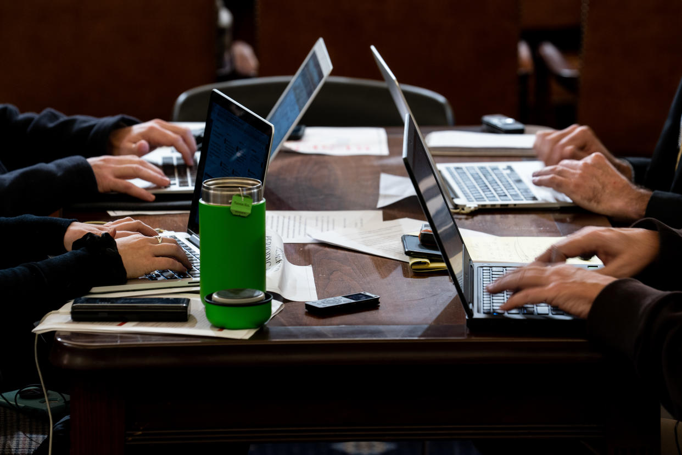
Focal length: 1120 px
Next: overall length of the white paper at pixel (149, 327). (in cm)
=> 27.1 cm
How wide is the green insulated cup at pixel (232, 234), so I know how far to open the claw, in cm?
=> 7.1 cm
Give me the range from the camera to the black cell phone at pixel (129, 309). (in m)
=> 1.229 m
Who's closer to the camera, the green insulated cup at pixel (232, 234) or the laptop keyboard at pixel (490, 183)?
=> the green insulated cup
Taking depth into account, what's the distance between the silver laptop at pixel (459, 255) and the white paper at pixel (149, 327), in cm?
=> 37.8 cm
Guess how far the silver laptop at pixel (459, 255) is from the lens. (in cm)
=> 133.6 cm
